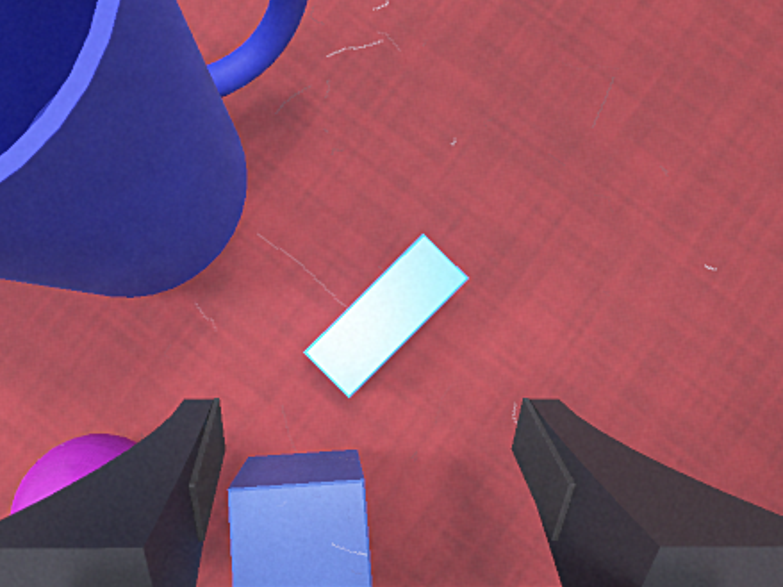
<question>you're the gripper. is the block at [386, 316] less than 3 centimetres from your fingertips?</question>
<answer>No.</answer>
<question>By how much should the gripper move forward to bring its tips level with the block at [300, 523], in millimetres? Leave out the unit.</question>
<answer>8</answer>
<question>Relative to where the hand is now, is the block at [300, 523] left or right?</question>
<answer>left</answer>
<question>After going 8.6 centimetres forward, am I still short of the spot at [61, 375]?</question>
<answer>No.</answer>
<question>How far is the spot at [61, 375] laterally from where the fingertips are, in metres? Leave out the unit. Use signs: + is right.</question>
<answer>-0.101</answer>
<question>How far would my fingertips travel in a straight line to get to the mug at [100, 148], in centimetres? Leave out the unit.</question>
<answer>7.4</answer>
